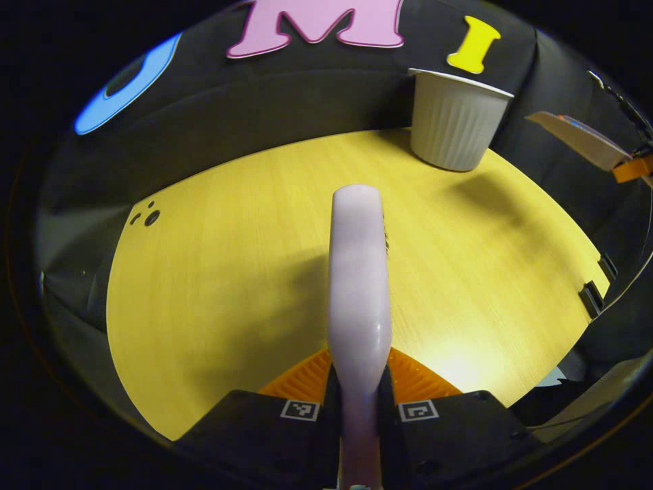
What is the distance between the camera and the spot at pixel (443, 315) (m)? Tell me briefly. That's 0.221 meters.
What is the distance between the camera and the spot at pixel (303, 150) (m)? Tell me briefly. That's 0.450 meters.
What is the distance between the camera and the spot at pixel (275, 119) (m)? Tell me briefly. That's 0.393 meters.
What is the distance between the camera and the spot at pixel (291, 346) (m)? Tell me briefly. That's 0.225 meters.
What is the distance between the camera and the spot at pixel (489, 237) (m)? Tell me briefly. That's 0.276 meters.
